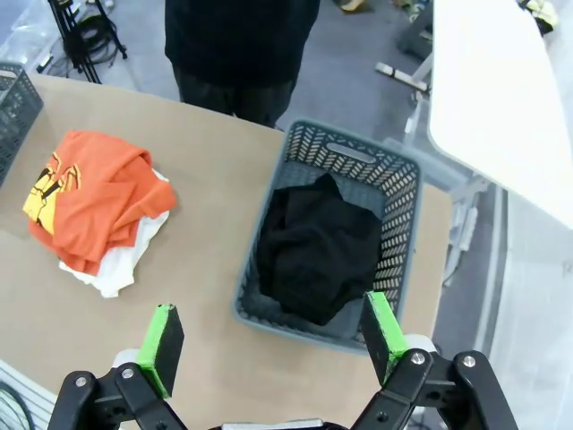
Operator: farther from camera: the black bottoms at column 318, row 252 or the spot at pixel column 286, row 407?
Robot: It's the spot at pixel column 286, row 407.
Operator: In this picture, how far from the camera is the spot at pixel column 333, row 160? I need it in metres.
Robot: About 0.546 m from the camera.
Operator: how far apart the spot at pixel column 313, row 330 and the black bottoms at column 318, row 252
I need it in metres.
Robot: It's about 0.171 m.
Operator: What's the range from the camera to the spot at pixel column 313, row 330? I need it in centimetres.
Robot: 50.7 cm.
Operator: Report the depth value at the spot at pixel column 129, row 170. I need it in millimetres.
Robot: Its depth is about 444 mm.
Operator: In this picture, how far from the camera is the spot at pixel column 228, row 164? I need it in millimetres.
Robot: 561 mm.
